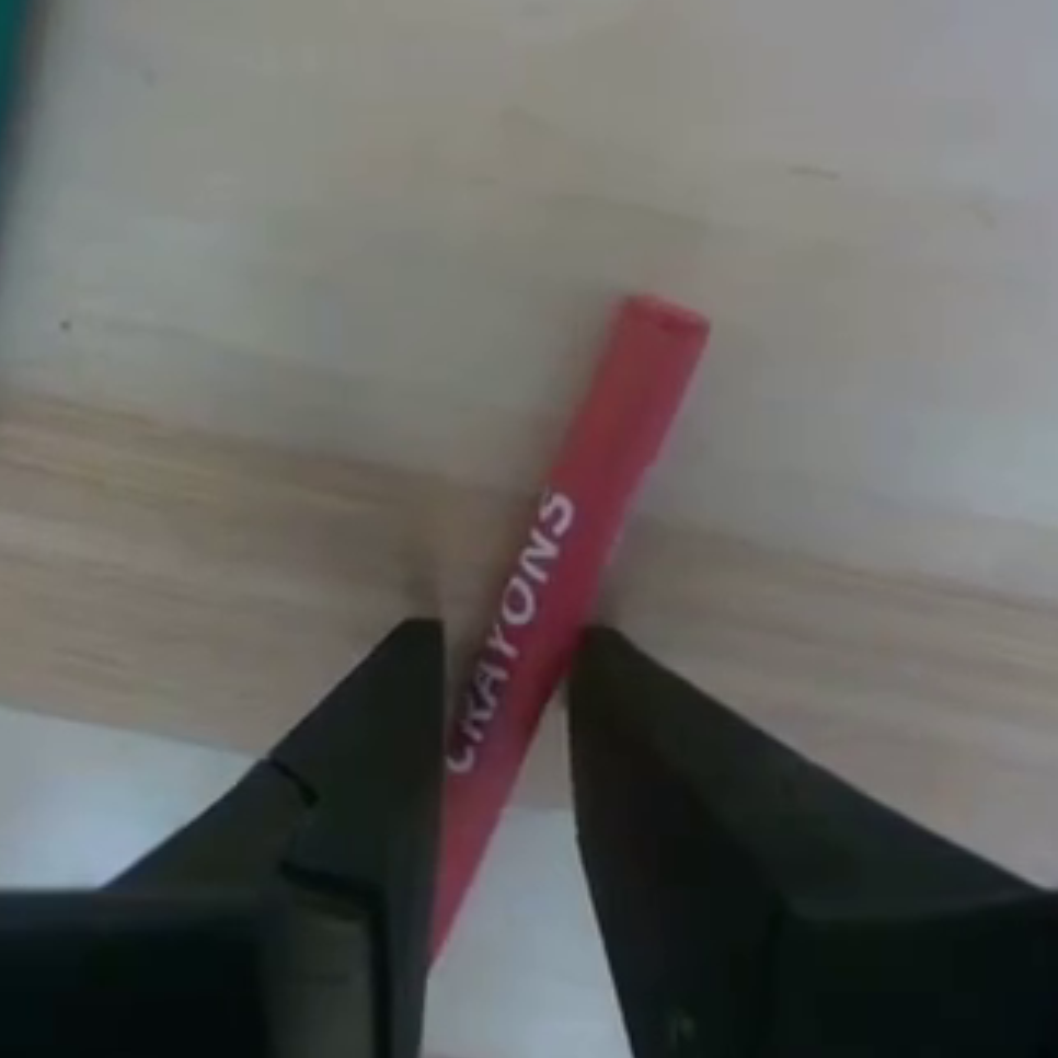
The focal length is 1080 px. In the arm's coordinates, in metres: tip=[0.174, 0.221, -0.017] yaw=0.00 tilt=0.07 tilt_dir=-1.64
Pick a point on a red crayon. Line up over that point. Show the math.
Red crayon: pixel (543, 599)
Spot straight below the gripper: (500, 671)
Offset right in the image ~ 0.004 m
Offset up in the image ~ 0.009 m
Image right, in the arm's axes = (cos(yaw), sin(yaw)) = (cos(0.00), sin(0.00)) = (1.000, 0.000)
Image up, in the arm's axes = (-sin(yaw), cos(yaw)) = (0.000, 1.000)
Move = offset right * image right + offset up * image up = 0.004 * (1.000, 0.000) + 0.009 * (0.000, 1.000) = (0.004, 0.009) m
Goal = tip + move = (0.174, 0.221) + (0.004, 0.009) = (0.178, 0.230) m
Distance to move = sqrt(0.004**2 + 0.009**2) = 0.010 m
Lined up already (within 0.02 m)? 0.010 < 0.02, so yes
